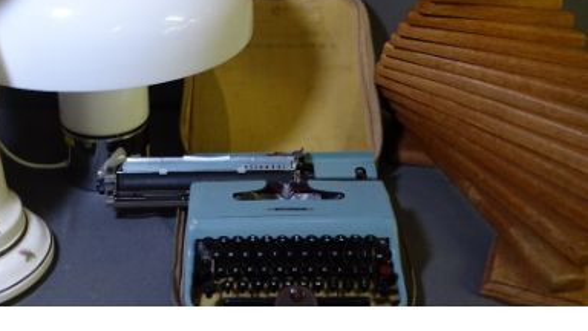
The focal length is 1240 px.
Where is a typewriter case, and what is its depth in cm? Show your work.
Pixel: (288, 88)
Edges: (175, 272), (365, 11)
Size in the image = √((365 − 175)² + (272 − 11)²) = 323 px
Actual size ≈ 49.7 cm
Distance from the camera = focal length × actual size / size in the image = 1240 × 49.7 / 323 = 190.8 cm
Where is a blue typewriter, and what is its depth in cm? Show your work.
Pixel: (273, 226)
Edges: (104, 189), (401, 256)
Size in the image = √((401 − 104)² + (256 − 189)²) = 304 px
Actual size ≈ 38.8 cm
Distance from the camera = focal length × actual size / size in the image = 1240 × 38.8 / 304 = 158.3 cm
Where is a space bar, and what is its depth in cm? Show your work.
Pixel: (319, 301)
Edges: (221, 301), (371, 302)
Size in the image = √((371 − 221)² + (302 − 301)²) = 150 px
Actual size ≈ 18.2 cm
Distance from the camera = focal length × actual size / size in the image = 1240 × 18.2 / 150 = 150.5 cm
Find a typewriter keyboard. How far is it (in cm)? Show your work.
Pixel: (294, 270)
Edges: (193, 270), (394, 270)
Size in the image = 394 − 193 = 201 px
Actual size ≈ 24.7 cm
Distance from the camera = focal length × actual size / size in the image = 1240 × 24.7 / 201 = 152.4 cm
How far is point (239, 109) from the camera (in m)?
1.903
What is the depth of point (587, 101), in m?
1.567
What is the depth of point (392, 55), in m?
1.795
